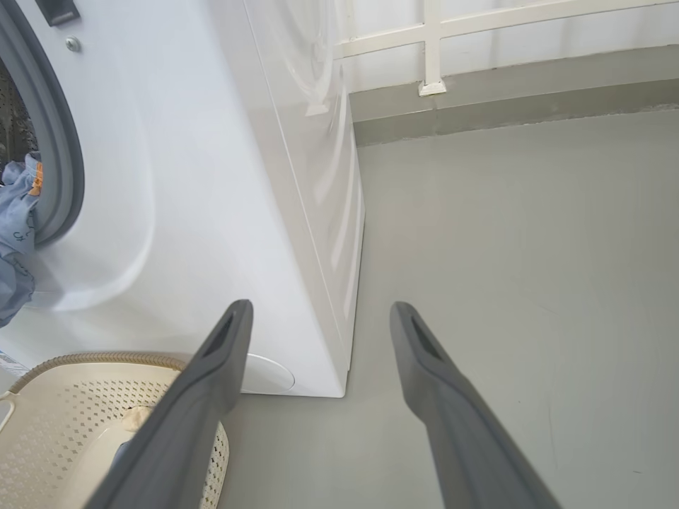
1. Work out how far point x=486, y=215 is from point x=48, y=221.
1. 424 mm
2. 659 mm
2
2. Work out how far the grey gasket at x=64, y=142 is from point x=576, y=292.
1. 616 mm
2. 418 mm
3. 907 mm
1
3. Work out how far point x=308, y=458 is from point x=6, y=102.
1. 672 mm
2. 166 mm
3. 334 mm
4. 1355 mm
1
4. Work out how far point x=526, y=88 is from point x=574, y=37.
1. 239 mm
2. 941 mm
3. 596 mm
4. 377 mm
1
